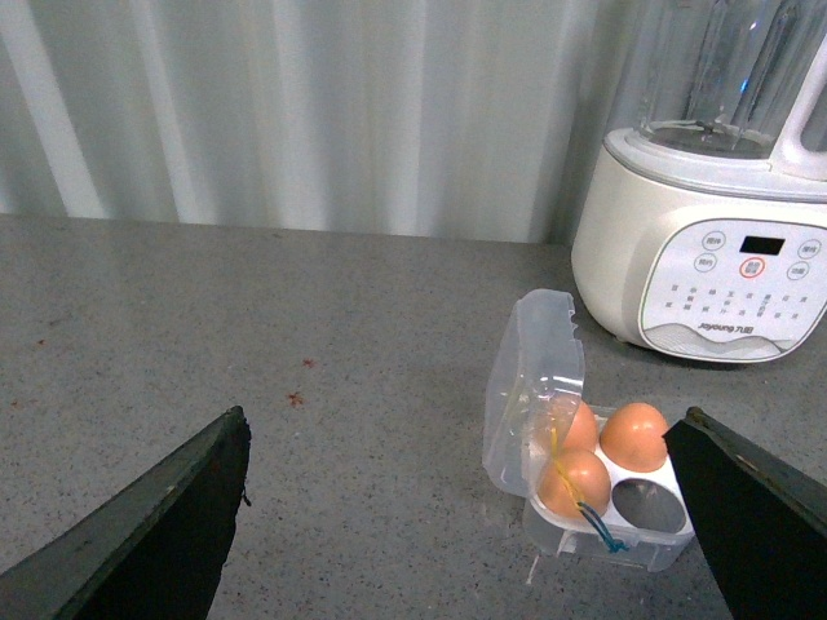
**Would turning the camera right reduce the error in centring the box seen at <538, 371>? Format: JSON**
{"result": "yes"}

**In a per-half count of items, which half's total, left or right, does the tan-brown egg seen at <584, 432> add to? Format: JSON**
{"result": "right"}

